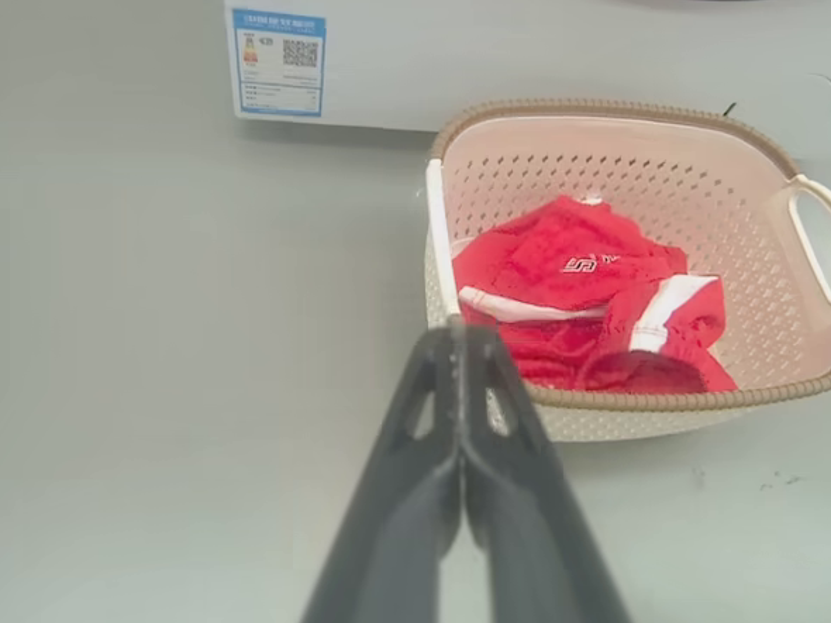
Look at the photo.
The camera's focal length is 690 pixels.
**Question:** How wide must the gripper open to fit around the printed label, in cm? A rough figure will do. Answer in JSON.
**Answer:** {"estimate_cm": 7}

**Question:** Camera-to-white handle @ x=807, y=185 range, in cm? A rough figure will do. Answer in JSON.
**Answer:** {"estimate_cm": 51}

